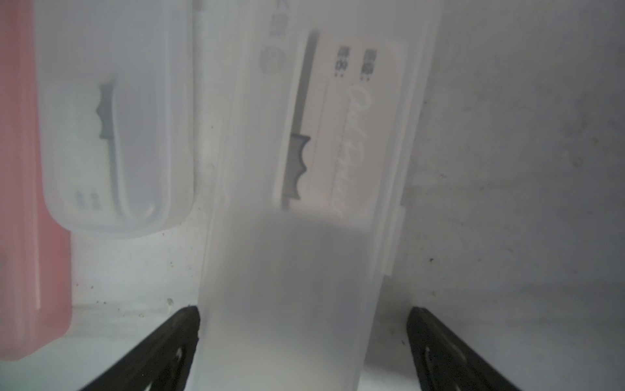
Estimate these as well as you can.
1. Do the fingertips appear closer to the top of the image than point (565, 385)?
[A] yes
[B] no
A
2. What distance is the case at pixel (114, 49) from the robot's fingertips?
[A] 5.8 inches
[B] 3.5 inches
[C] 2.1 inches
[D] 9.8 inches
A
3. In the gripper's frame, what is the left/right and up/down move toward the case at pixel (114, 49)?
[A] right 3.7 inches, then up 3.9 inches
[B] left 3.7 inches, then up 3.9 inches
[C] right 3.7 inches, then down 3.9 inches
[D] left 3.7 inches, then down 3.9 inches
B
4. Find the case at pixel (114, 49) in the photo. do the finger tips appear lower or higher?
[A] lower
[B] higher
A
